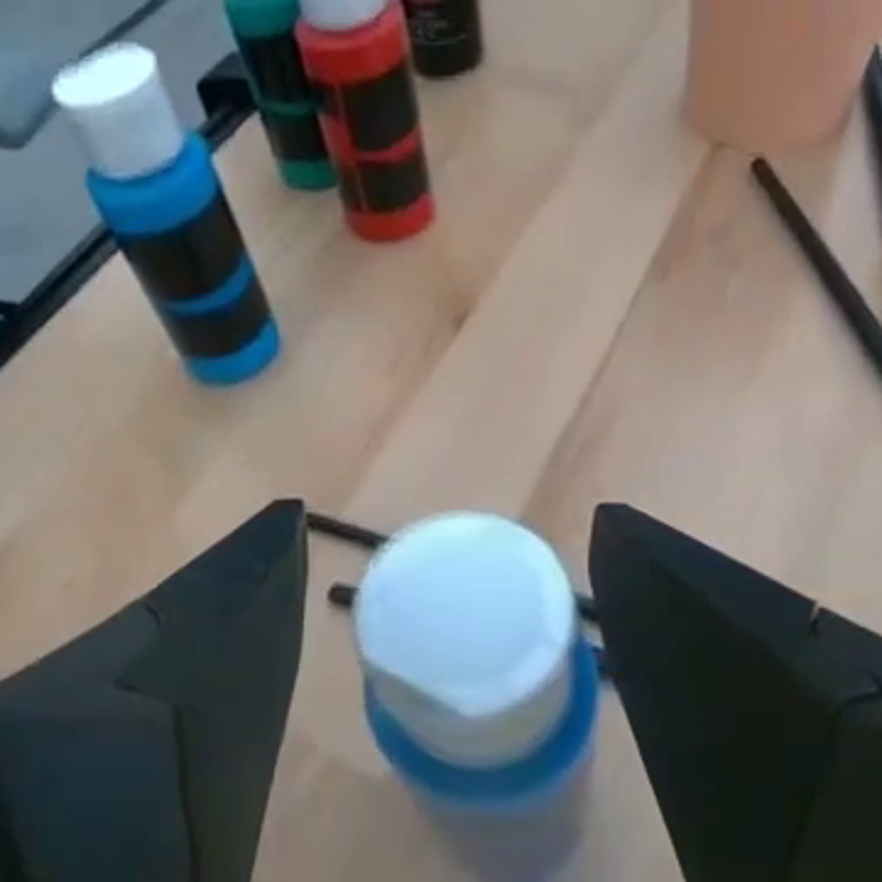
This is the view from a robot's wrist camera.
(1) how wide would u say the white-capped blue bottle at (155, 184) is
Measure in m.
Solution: About 0.031 m
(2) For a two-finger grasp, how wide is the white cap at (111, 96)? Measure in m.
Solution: About 0.023 m
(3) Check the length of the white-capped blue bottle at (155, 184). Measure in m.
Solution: About 0.102 m
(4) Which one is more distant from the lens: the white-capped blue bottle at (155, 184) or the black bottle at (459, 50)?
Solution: The black bottle
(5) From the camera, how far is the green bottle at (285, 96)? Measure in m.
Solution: About 0.281 m
